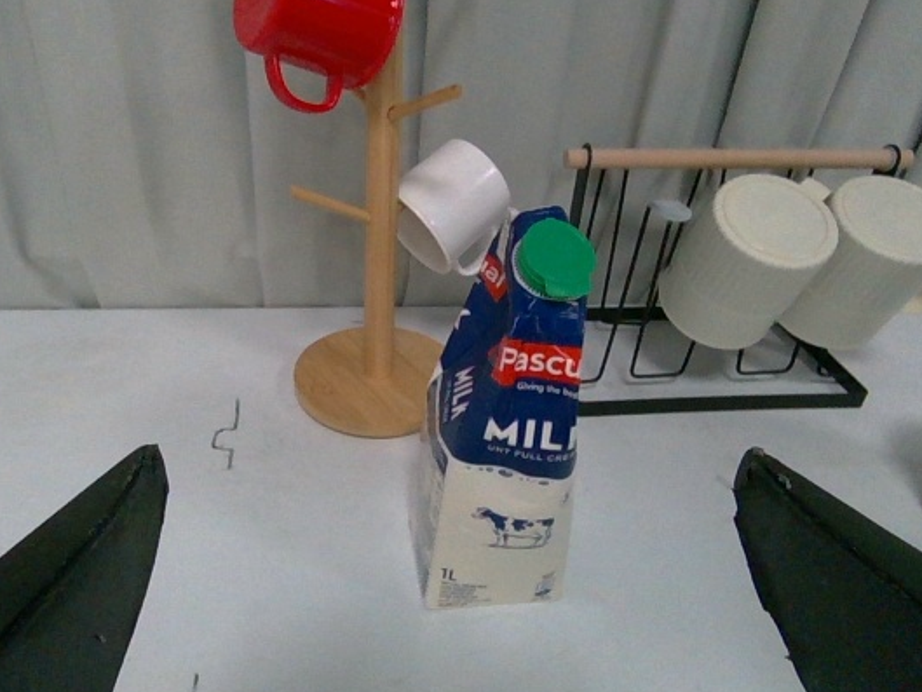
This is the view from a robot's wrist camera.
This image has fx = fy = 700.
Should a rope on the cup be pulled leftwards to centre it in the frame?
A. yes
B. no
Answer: B.
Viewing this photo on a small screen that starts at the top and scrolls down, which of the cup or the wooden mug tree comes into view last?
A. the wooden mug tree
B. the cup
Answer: A.
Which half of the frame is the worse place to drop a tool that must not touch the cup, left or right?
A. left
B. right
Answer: A.
